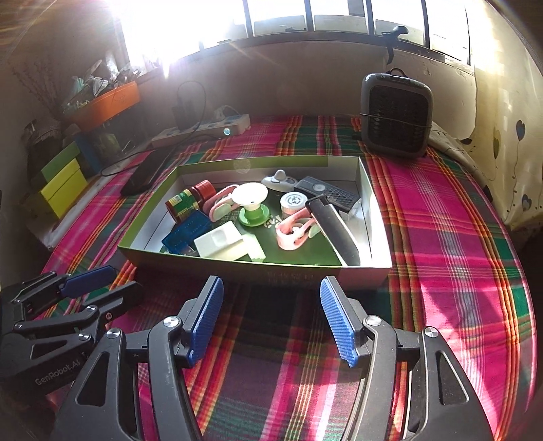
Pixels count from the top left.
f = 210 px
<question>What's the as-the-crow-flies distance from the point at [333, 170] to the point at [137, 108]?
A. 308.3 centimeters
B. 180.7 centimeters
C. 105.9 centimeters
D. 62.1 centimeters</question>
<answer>D. 62.1 centimeters</answer>
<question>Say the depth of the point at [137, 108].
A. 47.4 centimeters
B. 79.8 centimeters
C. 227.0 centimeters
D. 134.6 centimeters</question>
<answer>A. 47.4 centimeters</answer>
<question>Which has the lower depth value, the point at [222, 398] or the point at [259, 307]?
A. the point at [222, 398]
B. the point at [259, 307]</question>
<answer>A. the point at [222, 398]</answer>
